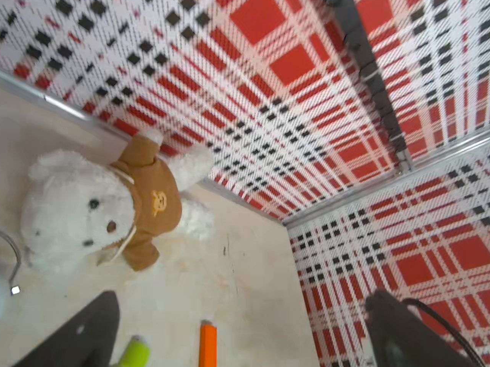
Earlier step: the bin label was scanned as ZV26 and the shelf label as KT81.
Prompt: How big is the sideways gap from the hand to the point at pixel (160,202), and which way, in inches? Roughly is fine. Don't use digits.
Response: five inches to the left

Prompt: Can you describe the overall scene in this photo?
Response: A white plush toy in a brown outfit lies on a pale surface, near an orange object and a green object. Behind it and to the right are panels covered in red, white and black checked material with metal-looking edges. Dark, blurry gripper fingers show at the bottom of the view.

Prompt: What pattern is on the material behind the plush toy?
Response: It has a checked pattern of red, white and black.

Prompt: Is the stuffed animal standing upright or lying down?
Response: Lying down

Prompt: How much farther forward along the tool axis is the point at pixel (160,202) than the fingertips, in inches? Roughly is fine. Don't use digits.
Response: eleven inches

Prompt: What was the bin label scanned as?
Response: ZV26

